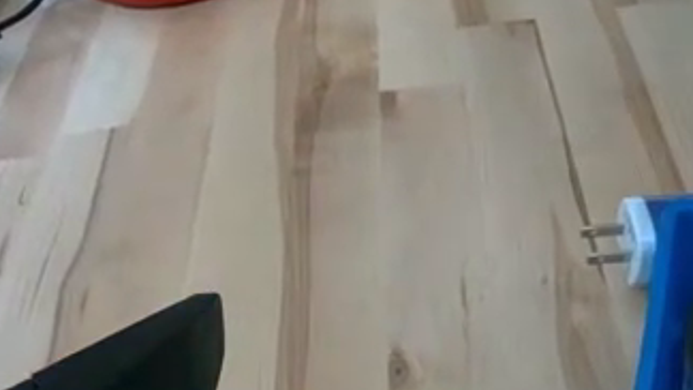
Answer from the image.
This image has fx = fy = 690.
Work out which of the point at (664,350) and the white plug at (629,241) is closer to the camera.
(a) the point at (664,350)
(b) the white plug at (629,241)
(a)
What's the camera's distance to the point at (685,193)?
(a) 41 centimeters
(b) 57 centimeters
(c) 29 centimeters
(c)
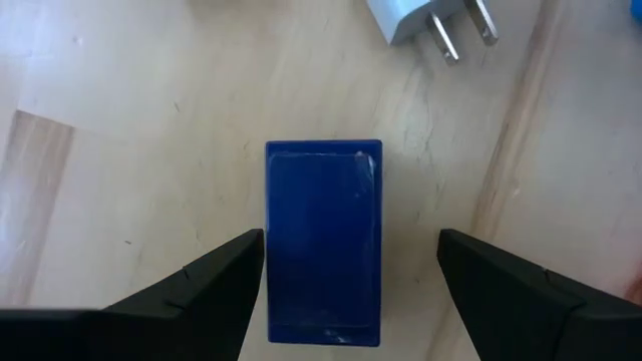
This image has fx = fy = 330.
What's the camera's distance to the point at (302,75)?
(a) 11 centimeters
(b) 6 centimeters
(a)
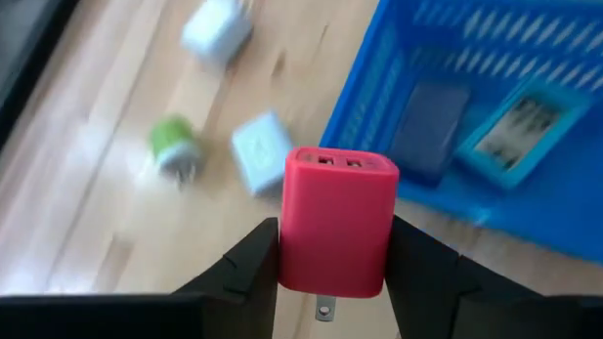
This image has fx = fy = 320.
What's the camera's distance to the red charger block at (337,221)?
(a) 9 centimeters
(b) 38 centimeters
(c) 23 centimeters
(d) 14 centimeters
(a)
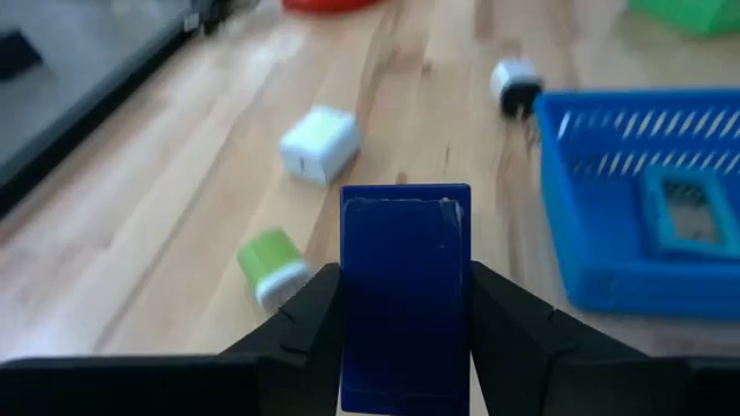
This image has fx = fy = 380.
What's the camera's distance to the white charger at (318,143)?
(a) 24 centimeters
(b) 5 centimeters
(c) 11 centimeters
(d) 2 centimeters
(a)
